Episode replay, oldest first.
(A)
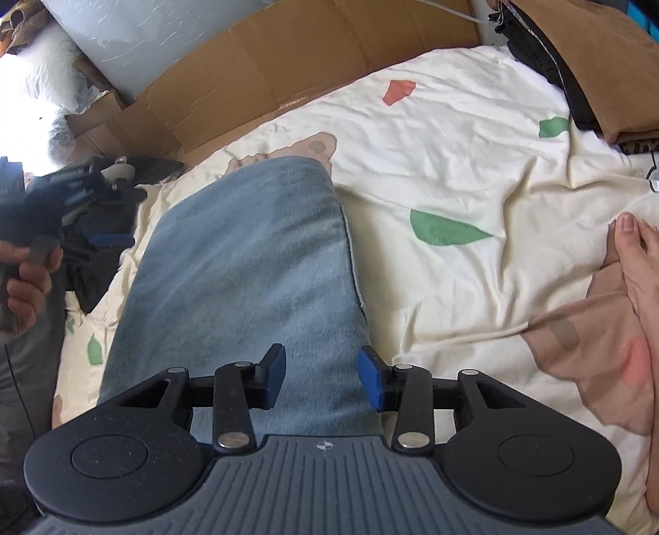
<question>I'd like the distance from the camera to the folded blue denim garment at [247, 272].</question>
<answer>264 mm</answer>
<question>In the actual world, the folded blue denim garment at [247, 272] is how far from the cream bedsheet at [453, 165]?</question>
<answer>238 mm</answer>
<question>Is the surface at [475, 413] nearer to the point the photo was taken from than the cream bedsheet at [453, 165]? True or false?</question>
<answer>true</answer>
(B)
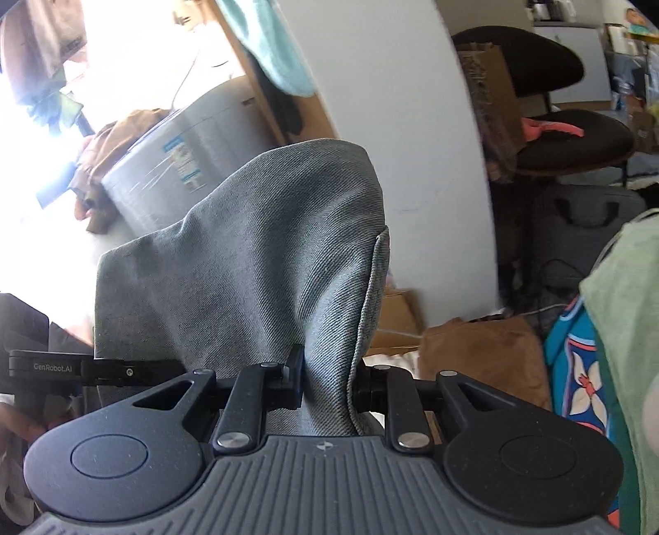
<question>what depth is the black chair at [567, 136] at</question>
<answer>516 mm</answer>
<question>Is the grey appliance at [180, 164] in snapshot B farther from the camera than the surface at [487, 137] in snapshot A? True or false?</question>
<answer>true</answer>
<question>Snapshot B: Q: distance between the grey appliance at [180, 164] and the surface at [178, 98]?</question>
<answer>515 mm</answer>
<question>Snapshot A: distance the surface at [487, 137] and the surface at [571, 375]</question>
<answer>269 mm</answer>
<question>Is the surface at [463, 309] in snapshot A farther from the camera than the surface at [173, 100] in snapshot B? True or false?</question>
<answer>false</answer>
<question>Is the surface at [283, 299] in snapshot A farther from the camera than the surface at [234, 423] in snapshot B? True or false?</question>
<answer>true</answer>
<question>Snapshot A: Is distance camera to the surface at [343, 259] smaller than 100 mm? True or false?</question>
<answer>false</answer>
